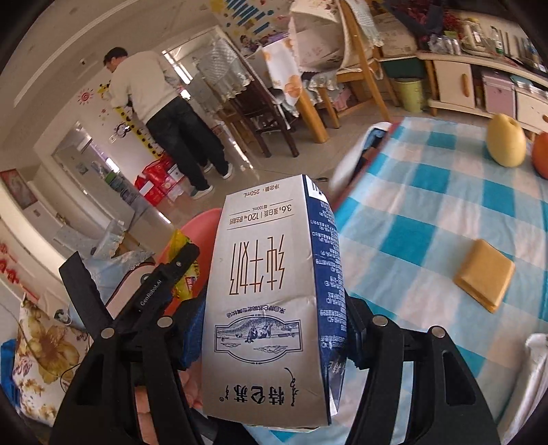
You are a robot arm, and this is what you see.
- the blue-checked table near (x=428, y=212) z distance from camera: 210 mm.
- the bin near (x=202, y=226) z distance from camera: 397 mm.
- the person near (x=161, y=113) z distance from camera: 1284 mm.
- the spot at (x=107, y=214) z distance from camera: 2602 mm.
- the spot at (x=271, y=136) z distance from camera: 1875 mm.
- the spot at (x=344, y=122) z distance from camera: 1439 mm.
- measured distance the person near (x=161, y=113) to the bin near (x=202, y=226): 1448 mm.
